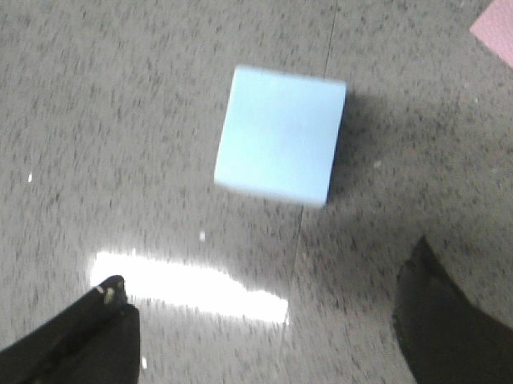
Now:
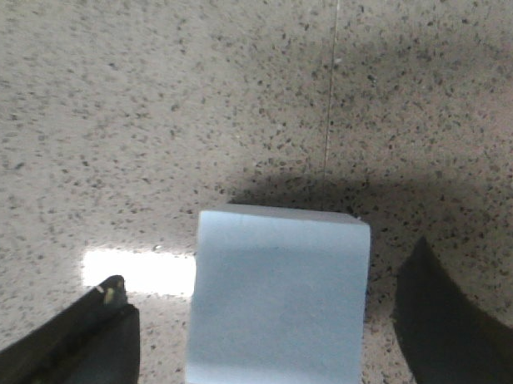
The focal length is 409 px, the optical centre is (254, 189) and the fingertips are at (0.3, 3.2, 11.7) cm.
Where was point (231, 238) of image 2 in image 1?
[253, 88]
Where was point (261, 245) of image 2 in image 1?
[273, 94]
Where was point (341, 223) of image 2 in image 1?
[327, 82]
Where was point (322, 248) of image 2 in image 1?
[313, 98]
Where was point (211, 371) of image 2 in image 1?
[232, 175]
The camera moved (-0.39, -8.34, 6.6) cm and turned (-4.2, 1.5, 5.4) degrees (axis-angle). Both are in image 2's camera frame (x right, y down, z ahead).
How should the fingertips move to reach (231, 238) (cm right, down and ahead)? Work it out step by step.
Match in image 1: (253, 88)
Lens distortion: small
Corrected for the turn = (253, 88) rotated by (4.2, -1.5, -5.4) degrees = (231, 57)
Disparity in y = 57 - 238 = -181 px
Pixels from centre = 57 - 189 = -132 px
Depth = (focal length × move down - pixels from centre × move ahead) / disparity = (409 × (-8.34) - (-132) × 6.6) / (-181) = (-3411.06 - (-871.2)) / (-181) = -2539.86 / (-181) = 14.0 cm
Right of the camera = (x - centre x) × depth / focal length = (231 - 254) × 14.0 / 409 = -0.8 cm
Down from the camera = (y - centre y) × depth / focal length = (238 - 189) × 14.0 / 409 = 1.7 cm
From the fingertips = (right, down, depth) - fingertips = (-0.8, 1.7, 14.0) - (0.3, 3.2, 11.7) = (-1.1, -1.5, 2.3) cm
Between the fingers? no
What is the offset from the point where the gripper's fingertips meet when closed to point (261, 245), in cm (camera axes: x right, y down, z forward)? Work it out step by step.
Match in image 1: (273, 94)
Lens distortion: small
Corrected for the turn = (273, 94) rotated by (4.2, -1.5, -5.4) degrees = (252, 61)
Disparity in y = 61 - 245 = -184 px
Pixels from centre = 61 - 189 = -128 px
Depth = (focal length × move down - pixels from centre × move ahead) / disparity = (409 × (-8.34) - (-128) × 6.6) / (-184) = (-3411.06 - (-844.8)) / (-184) = -2566.26 / (-184) = 13.9 cm
Right of the camera = (x - centre x) × depth / focal length = (261 - 254) × 13.9 / 409 = 0.2 cm
Down from the camera = (y - centre y) × depth / focal length = (245 - 189) × 13.9 / 409 = 1.9 cm
From the fingertips = (right, down, depth) - fingertips = (0.2, 1.9, 13.9) - (0.3, 3.2, 11.7) = (-0.1, -1.3, 2.2) cm
Between the fingers? no
